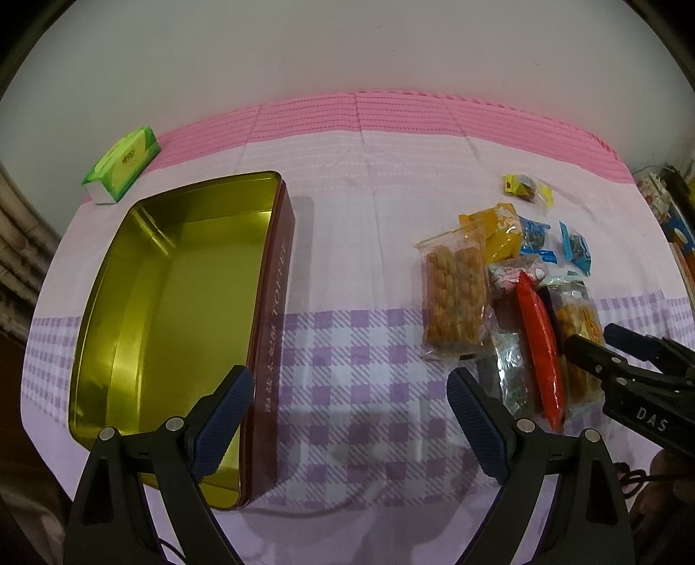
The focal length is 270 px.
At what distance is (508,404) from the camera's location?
0.129m

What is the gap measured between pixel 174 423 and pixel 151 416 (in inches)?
5.90

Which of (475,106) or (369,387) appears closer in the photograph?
(369,387)

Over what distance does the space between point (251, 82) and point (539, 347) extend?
1.700 feet

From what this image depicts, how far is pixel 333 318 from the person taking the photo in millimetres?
188

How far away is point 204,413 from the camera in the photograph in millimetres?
72

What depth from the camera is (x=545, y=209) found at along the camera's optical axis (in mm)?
232

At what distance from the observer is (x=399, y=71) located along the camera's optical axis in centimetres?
32.1

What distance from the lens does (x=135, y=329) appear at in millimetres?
187

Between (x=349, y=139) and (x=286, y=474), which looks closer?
(x=286, y=474)

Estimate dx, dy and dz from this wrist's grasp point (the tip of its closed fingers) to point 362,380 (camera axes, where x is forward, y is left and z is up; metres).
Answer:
(0.037, -0.010, -0.021)

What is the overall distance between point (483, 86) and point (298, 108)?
1.077 feet

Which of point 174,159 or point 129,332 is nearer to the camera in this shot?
point 129,332

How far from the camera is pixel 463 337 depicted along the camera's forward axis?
0.156 metres

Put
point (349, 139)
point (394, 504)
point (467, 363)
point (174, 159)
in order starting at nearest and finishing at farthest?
point (394, 504) → point (467, 363) → point (349, 139) → point (174, 159)

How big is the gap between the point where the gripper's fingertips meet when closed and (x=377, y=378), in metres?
0.046

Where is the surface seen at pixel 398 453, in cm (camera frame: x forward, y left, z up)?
(14.4, -3.1, -10.0)

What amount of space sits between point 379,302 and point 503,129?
1.211ft

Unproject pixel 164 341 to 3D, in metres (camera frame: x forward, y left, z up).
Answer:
(0.184, 0.154, -0.040)

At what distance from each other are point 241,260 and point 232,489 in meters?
0.181

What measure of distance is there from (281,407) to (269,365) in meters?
0.033

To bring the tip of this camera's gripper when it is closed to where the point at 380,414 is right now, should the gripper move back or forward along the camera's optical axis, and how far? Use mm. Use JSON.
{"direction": "forward", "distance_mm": 26}

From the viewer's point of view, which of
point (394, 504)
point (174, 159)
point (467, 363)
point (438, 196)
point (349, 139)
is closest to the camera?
point (394, 504)

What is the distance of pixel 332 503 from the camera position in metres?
0.130

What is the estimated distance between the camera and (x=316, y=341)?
7.13 inches

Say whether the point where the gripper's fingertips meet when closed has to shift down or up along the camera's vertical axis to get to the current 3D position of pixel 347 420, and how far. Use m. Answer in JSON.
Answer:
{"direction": "down", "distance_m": 0.045}

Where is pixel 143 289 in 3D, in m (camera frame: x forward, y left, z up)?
(0.205, 0.200, 0.005)
